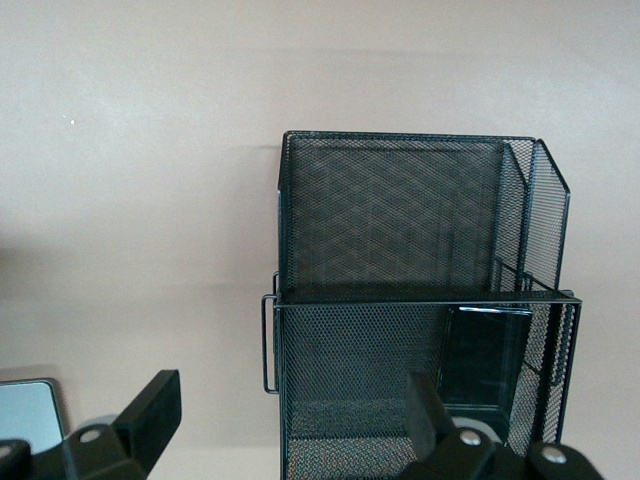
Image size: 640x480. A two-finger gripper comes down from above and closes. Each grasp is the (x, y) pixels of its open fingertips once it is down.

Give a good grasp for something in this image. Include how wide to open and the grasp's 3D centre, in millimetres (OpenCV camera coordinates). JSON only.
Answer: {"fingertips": [[355, 147], [356, 121]], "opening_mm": 27, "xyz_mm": [37, -117, 422]}

